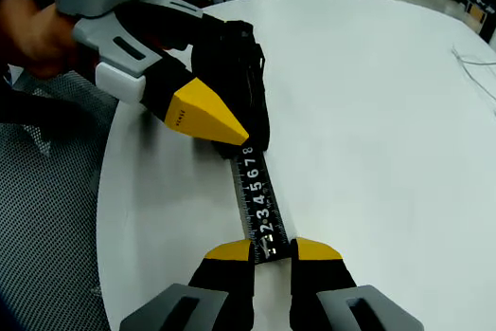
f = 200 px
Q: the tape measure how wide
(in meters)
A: 0.023 m.
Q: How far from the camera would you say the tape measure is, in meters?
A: 0.113 m.
